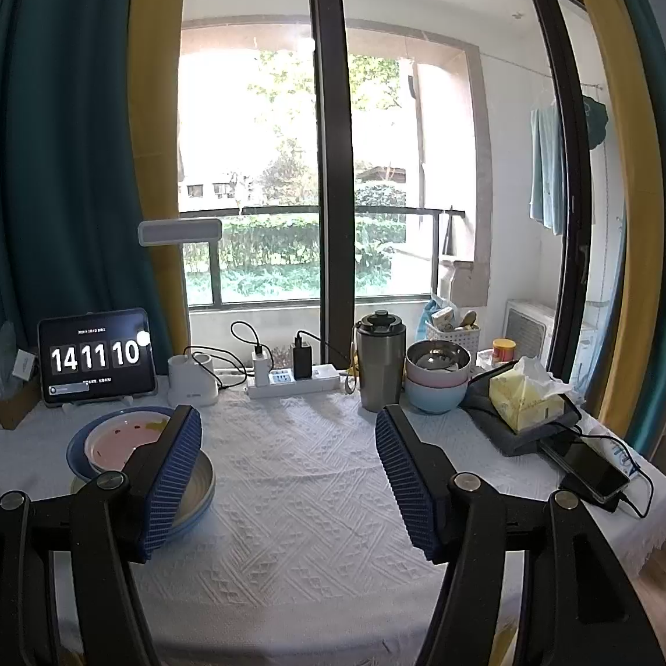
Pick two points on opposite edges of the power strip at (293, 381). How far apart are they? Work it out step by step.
Real span ≈ 18.9 cm
Edge pixels: (246, 387), (339, 376)
Span in the image = √((339 − 246)² + (387 − 376)²) = 94 px
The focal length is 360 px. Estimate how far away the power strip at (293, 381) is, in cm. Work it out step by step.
Depth = focal length × real span / span in the image = 360 × 18.9 / 94 = 72.4 cm
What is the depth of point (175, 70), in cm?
55.6
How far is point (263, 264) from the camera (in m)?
2.288
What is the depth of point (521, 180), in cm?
206.4
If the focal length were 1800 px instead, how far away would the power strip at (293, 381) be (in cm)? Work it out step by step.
Depth = focal length × real span / span in the image = 1800 × 18.9 / 94 = 361.9 cm
